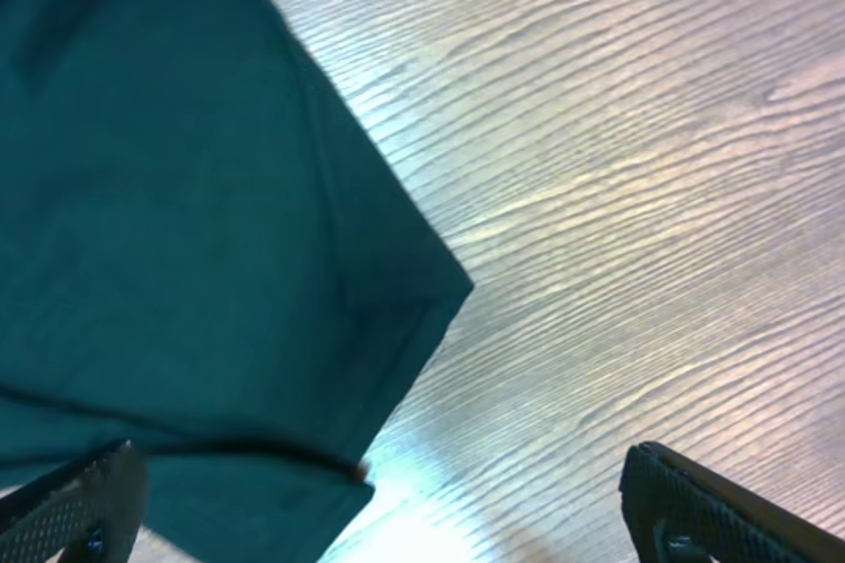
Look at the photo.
claw tip to the cloth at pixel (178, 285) distance: 29.1cm.
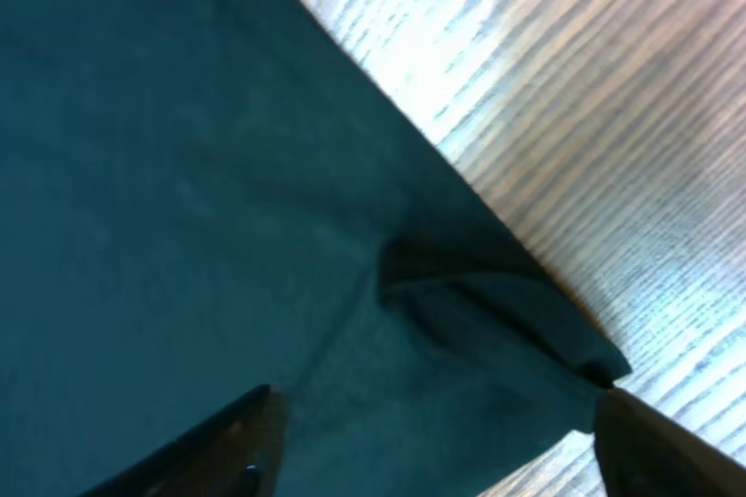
claw tip to the black fabric at pixel (250, 240) distance: 13.5cm.
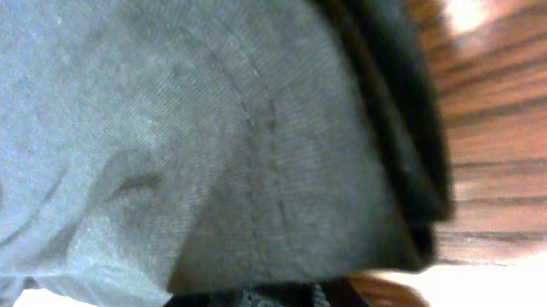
claw tip to the cloth at pixel (192, 164) distance: 4.0cm.
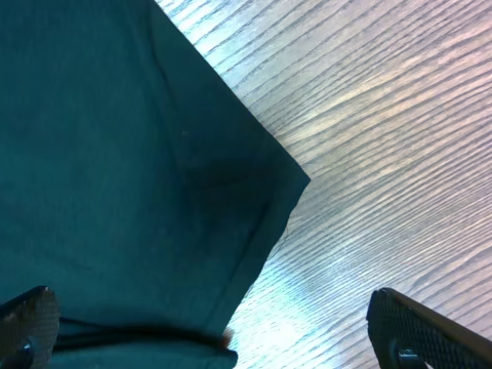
claw tip to the black fabric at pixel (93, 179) distance: 19.2cm.
